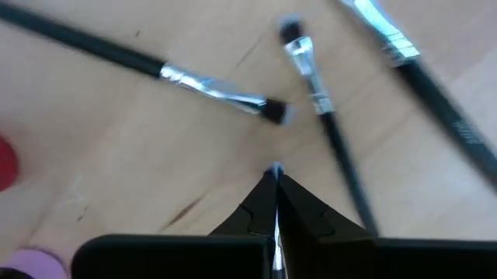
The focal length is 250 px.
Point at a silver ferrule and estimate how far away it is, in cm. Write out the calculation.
Pixel: (214, 88)
Opposite edges: (161, 68), (262, 106)
Size in the image = sqrt((262 - 161)^2 + (106 - 68)^2) = 108 px
Actual size: about 4.4 cm
Distance = focal length * actual size / size in the image = 250 * 4.4 / 108 = 10.2 cm
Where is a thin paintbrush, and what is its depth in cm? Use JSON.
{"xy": [402, 53], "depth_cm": 9.7}
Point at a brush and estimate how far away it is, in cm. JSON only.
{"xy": [269, 108], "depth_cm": 10.4}
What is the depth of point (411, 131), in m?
0.11
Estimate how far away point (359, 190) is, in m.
0.12
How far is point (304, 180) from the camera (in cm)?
11.7
